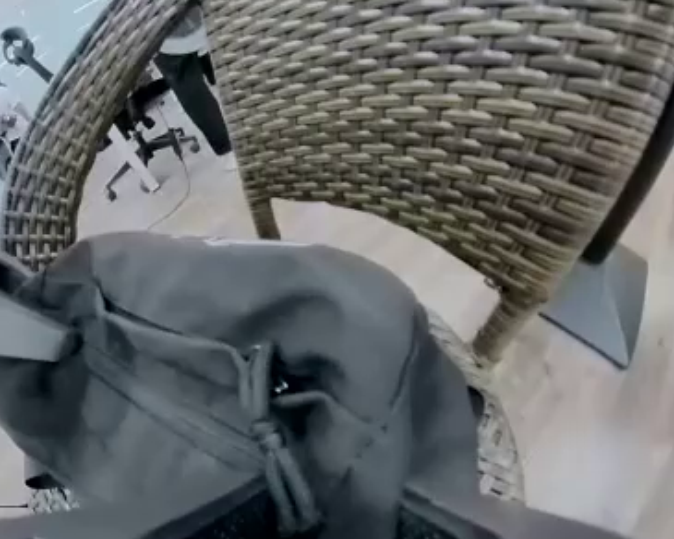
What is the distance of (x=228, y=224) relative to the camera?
1.05m

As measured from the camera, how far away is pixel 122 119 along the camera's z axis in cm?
121.1

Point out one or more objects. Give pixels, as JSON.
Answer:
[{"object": "knotted zip cord", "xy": [272, 451]}]

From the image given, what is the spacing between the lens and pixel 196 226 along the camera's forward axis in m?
1.09

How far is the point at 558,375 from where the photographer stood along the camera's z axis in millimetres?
492

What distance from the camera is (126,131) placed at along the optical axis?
49.22 inches

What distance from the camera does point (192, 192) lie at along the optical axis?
1.29m

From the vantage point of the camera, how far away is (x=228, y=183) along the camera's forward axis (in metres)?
1.28

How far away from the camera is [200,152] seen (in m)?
1.55
